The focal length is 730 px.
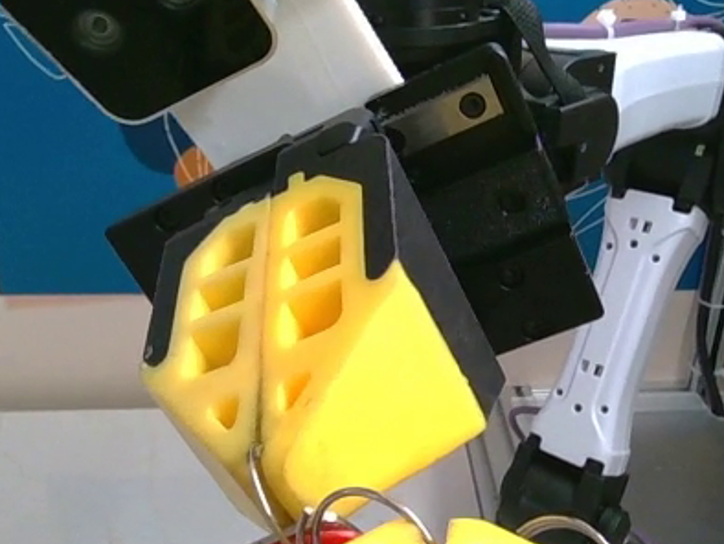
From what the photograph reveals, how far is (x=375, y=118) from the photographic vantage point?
162 mm

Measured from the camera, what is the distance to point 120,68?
0.504 feet

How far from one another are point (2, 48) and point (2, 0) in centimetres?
64.6

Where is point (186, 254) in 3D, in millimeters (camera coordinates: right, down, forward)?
(-35, -3, 149)

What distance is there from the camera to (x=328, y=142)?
0.151 metres

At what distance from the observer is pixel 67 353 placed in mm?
832

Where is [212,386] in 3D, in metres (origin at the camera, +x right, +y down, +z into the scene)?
(-0.024, 0.018, 0.117)

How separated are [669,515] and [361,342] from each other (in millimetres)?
643

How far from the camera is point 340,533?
0.350 feet

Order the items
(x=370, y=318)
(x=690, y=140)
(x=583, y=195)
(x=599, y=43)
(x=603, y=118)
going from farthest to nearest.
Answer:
(x=583, y=195)
(x=690, y=140)
(x=599, y=43)
(x=603, y=118)
(x=370, y=318)

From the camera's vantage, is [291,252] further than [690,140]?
No

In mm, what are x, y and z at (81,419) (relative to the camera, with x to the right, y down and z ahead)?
(-303, 161, 810)

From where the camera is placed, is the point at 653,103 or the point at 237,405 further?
the point at 653,103

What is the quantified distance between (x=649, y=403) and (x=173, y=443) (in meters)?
0.529

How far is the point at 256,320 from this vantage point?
0.123 m

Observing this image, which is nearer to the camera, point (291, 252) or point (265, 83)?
point (291, 252)

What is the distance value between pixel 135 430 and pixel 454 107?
703 mm

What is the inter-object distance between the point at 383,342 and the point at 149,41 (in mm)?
82

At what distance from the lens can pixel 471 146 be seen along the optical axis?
168 mm

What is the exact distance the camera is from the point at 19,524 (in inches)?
26.06

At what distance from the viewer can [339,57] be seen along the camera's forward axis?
0.166m

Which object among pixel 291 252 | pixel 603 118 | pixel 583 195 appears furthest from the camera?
pixel 583 195

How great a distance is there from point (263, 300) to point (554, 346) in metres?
0.746
